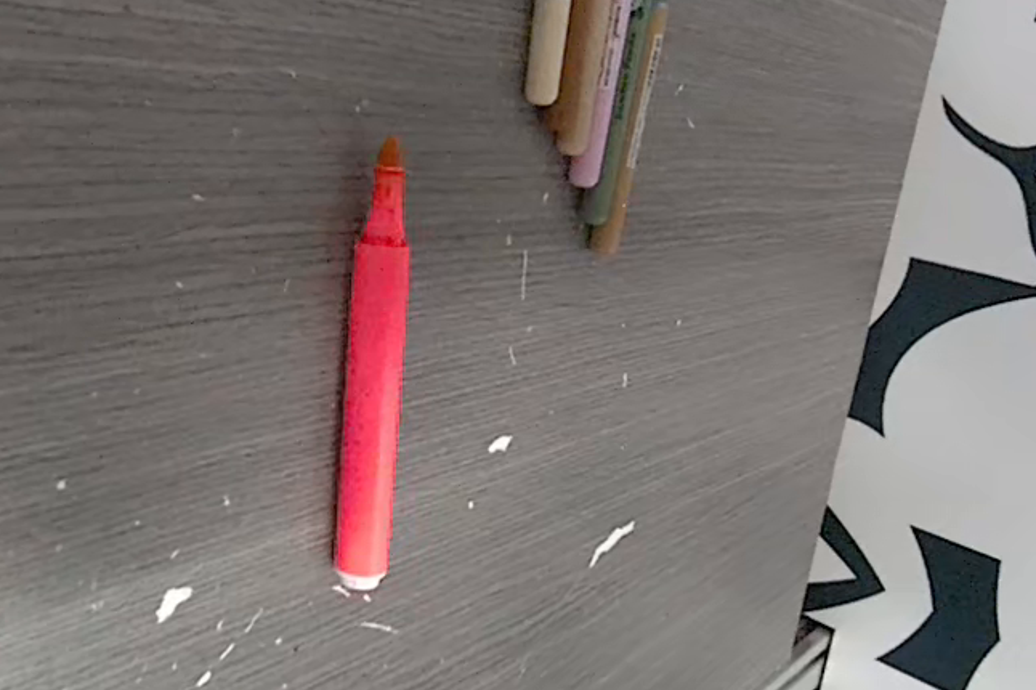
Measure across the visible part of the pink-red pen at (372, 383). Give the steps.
Actual size ~ 12.0 cm
Endpoints: (359, 589), (388, 140)
Size in the image = sqrt((388 - 359)**2 + (589 - 140)**2) = 450 px
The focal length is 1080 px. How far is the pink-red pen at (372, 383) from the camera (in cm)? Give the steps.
Depth = focal length * actual size / size in the image = 1080 * 12.0 / 450 = 28.8 cm
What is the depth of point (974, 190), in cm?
67.8
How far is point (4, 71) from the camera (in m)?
0.21
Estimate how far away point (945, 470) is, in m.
0.71
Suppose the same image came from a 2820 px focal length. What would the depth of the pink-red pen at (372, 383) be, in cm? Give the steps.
Depth = focal length * actual size / size in the image = 2820 * 12.0 / 450 = 75.2 cm
